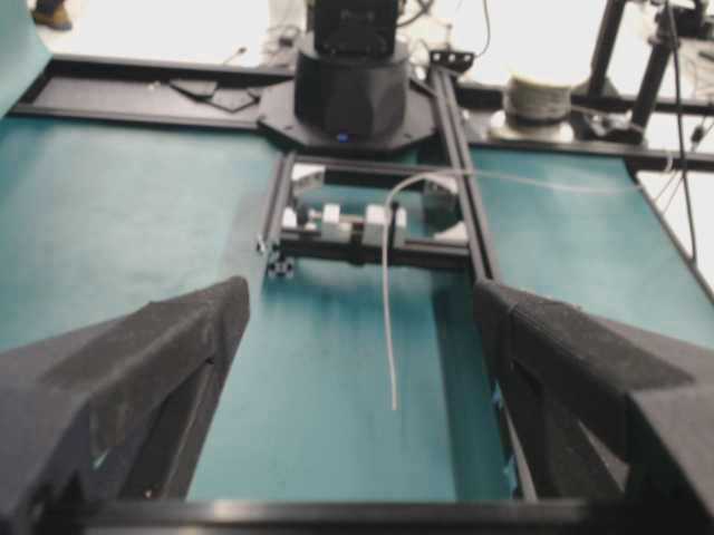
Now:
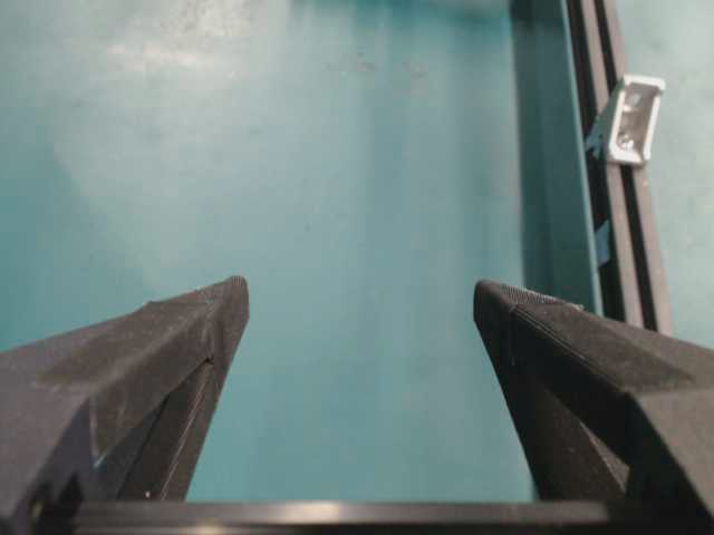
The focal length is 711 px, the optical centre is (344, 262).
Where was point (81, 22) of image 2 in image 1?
hidden
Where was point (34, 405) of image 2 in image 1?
on the gripper
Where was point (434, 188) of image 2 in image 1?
[381, 444]
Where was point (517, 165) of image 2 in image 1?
[445, 420]
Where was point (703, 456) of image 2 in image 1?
on the gripper
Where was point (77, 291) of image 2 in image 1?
out of view
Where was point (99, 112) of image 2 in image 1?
hidden
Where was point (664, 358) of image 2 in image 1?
on the gripper
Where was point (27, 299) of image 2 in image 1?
out of view
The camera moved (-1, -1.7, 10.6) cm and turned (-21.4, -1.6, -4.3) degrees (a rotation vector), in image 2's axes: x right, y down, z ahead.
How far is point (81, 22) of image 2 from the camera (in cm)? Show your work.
Same point in image 1: hidden, so can't triangulate
Depth by eye: about 38.2 cm
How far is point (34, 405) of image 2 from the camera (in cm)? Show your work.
Same point in image 1: it moves with the camera, so can't triangulate
Depth by eye: about 8.9 cm
